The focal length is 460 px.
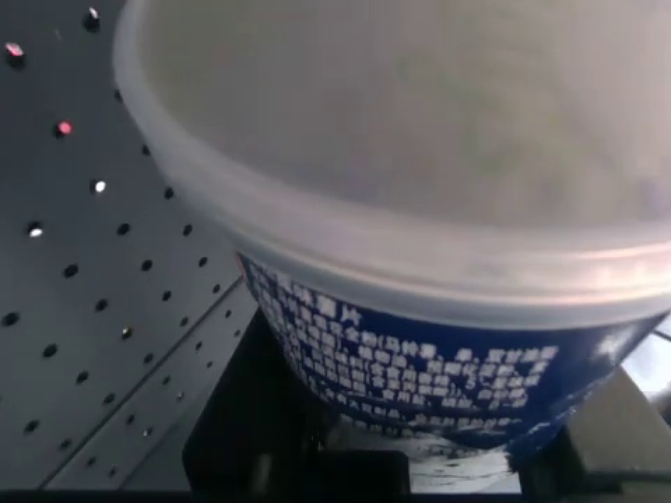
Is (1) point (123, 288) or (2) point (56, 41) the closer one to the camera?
(2) point (56, 41)

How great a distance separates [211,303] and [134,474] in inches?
4.06

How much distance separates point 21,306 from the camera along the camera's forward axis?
0.175 meters

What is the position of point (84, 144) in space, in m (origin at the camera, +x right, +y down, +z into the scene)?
(-0.089, -0.038, 0.171)

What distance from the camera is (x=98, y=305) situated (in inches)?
8.23

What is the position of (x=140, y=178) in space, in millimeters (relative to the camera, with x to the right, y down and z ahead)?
(-80, -30, 198)

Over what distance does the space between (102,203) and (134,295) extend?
0.052 meters

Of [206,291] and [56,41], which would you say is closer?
[56,41]

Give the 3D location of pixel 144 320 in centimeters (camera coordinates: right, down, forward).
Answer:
(-9.3, 3.4, 23.3)

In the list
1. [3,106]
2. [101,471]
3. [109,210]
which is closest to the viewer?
[3,106]

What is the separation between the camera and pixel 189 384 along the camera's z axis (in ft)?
0.925

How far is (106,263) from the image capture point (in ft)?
0.657

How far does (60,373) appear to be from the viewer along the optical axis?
0.203 m

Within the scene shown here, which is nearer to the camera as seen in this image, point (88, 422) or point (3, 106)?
point (3, 106)

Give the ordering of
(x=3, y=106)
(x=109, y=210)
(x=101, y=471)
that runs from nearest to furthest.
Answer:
1. (x=3, y=106)
2. (x=109, y=210)
3. (x=101, y=471)

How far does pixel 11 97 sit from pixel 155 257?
0.301ft

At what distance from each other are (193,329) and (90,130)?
12.9 cm

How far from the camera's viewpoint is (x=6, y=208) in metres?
0.157

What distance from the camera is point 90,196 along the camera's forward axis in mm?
181

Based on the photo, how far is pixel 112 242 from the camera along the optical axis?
0.649ft

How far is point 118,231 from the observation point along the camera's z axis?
20.1 cm
